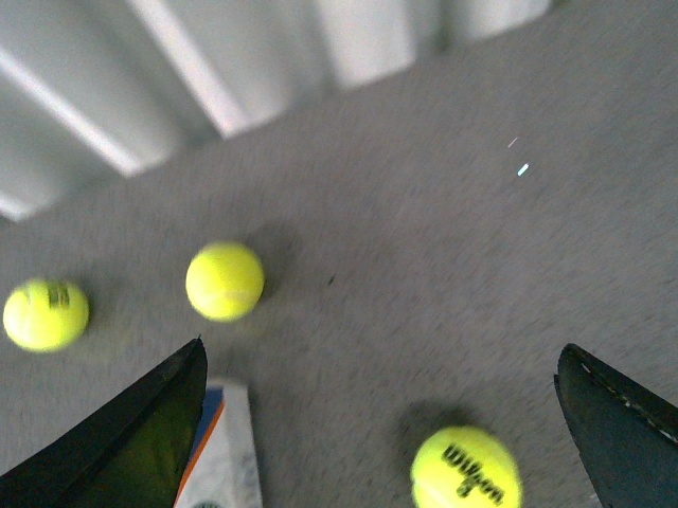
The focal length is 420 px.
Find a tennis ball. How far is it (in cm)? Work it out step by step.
Location: (462, 468)
Edge pixels: (412, 467), (516, 467)
Size in the image = 516 - 412 = 104 px
Actual size: about 6.4 cm
Depth = focal length * actual size / size in the image = 420 * 6.4 / 104 = 25.8 cm
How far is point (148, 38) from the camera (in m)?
0.397
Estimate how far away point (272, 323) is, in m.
0.381
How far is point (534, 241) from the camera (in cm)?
35.2
